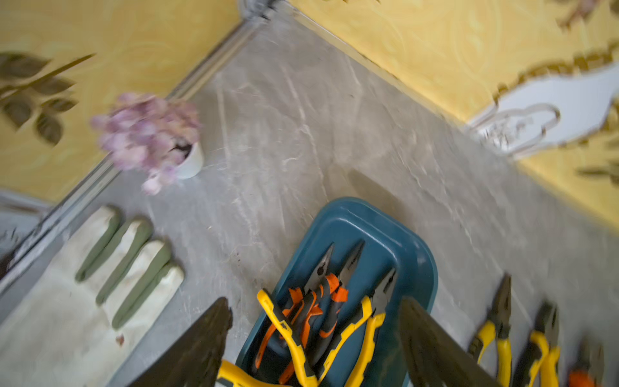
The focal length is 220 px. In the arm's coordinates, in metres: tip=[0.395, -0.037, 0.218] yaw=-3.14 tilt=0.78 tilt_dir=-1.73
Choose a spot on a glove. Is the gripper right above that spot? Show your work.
Glove: at (76, 327)
Going straight down, the gripper lands at: (289, 277)
Offset right in the picture ≈ -0.238 m
Offset up in the picture ≈ -0.050 m
Picture right, in the arm's axes = (cos(yaw), sin(yaw)) = (cos(-3.14), sin(-3.14)) = (-1.000, -0.002)
Picture up, in the arm's axes = (-sin(yaw), cos(yaw)) = (0.002, -1.000)
Move = offset right × picture right + offset up × picture up = -0.238 × (-1.000, -0.002) + (-0.050) × (0.002, -1.000) = (0.238, 0.050) m
Goal = tip + move = (0.395, -0.037) + (0.238, 0.050) = (0.633, 0.013) m
Distance to move = √(0.238² + 0.050²) = 0.243 m
Lined up (within 0.02 m)? 0.243 ≥ 0.02, so no
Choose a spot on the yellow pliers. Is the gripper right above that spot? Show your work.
Yellow pliers: at (495, 329)
Going straight down, the gripper lands at: (289, 277)
Offset right in the picture ≈ 0.292 m
Offset up in the picture ≈ -0.069 m
Picture right, in the arm's axes = (cos(yaw), sin(yaw)) = (cos(-3.14), sin(-3.14)) = (-1.000, -0.002)
Picture up, in the arm's axes = (-sin(yaw), cos(yaw)) = (0.002, -1.000)
Move = offset right × picture right + offset up × picture up = 0.292 × (-1.000, -0.002) + (-0.069) × (0.002, -1.000) = (-0.292, 0.068) m
Goal = tip + move = (0.395, -0.037) + (-0.292, 0.068) = (0.103, 0.031) m
Distance to move = √((-0.292)² + 0.068²) = 0.300 m
Lined up (within 0.02 m)? 0.300 ≥ 0.02, so no
